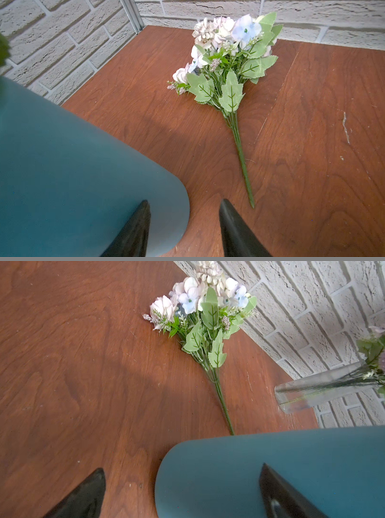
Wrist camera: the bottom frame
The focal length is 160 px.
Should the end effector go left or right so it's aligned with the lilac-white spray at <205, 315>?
right
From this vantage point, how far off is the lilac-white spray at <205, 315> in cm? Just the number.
26.6
